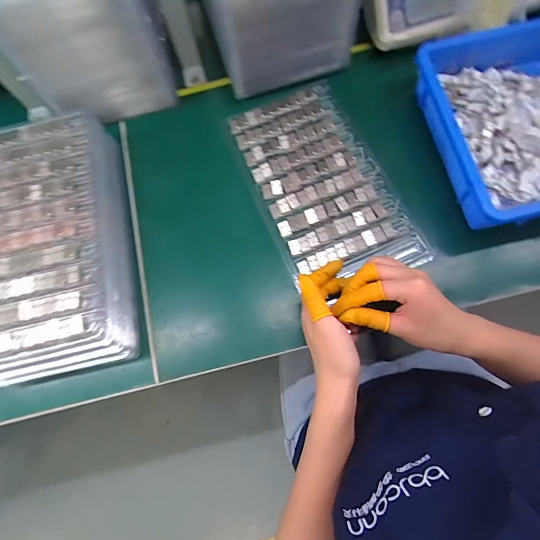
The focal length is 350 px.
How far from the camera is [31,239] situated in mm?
387

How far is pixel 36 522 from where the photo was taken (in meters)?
0.976

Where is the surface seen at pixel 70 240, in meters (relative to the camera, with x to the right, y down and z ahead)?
(-0.223, -0.033, 0.387)

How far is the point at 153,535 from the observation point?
1.016m

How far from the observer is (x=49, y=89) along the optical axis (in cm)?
44.8

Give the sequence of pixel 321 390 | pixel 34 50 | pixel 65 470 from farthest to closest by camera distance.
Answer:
1. pixel 65 470
2. pixel 34 50
3. pixel 321 390

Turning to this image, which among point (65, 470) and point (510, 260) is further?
point (65, 470)

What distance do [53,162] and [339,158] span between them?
35.3 cm

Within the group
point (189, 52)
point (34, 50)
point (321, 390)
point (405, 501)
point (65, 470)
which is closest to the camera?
point (405, 501)

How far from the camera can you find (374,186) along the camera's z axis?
44.0 cm

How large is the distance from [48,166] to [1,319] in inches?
7.26

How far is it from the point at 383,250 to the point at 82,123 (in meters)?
0.405

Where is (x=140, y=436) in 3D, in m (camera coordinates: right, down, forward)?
(-0.403, 0.519, 1.077)

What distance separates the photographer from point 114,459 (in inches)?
41.33

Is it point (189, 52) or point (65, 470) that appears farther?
point (65, 470)

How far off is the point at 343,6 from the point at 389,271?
318mm

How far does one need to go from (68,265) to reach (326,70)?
42.6 cm

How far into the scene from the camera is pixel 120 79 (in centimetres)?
45.2

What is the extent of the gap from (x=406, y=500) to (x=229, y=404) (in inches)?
38.24

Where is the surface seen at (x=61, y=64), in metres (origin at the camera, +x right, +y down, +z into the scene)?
(-0.258, -0.255, 0.428)

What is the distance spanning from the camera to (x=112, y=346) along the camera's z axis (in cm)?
36.8

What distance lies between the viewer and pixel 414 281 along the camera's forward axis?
316 mm

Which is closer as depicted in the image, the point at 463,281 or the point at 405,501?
the point at 405,501
